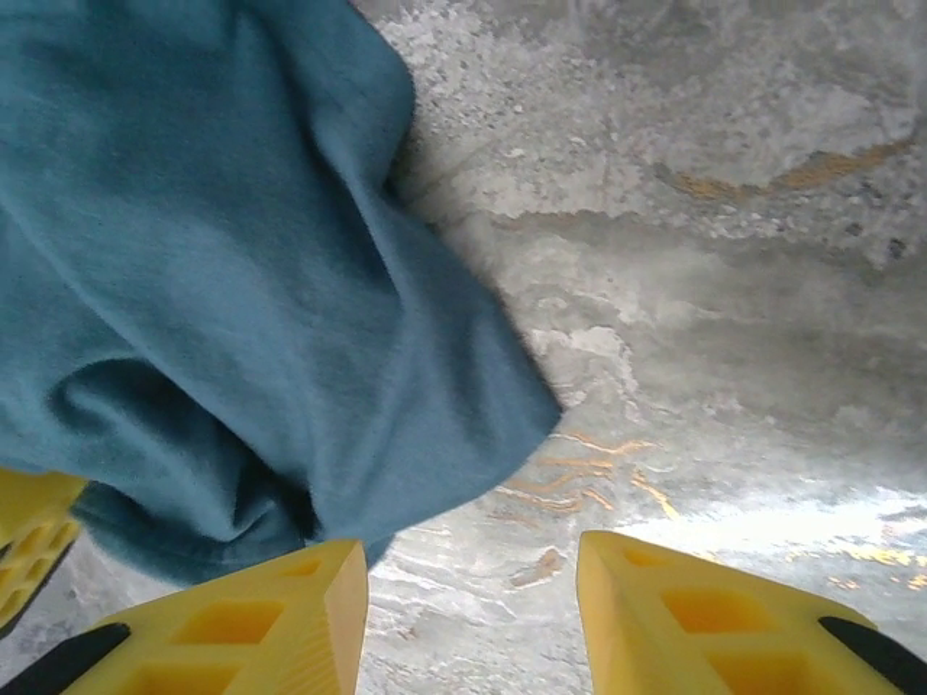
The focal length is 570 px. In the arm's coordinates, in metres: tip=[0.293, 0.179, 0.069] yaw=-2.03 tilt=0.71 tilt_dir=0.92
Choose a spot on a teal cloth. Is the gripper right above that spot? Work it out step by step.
Teal cloth: pixel (271, 369)
Spot straight below the gripper: (619, 439)
Error right in the picture ≈ -0.079 m
Error up in the picture ≈ 0.012 m
Picture right, in the arm's axes = (cos(yaw), sin(yaw)) = (cos(-2.03), sin(-2.03)) = (-0.443, -0.896)
Picture up, in the arm's axes = (-sin(yaw), cos(yaw)) = (0.896, -0.443)
Move = error right × picture right + error up × picture up = -0.079 × (-0.443, -0.896) + 0.012 × (0.896, -0.443) = (0.046, 0.065) m
New position = tip + move = (0.293, 0.179) + (0.046, 0.065) = (0.339, 0.244) m
Distance to move = √(0.046² + 0.065²) = 0.080 m
Lined up (within 0.02 m)? 0.080 ≥ 0.02, so no
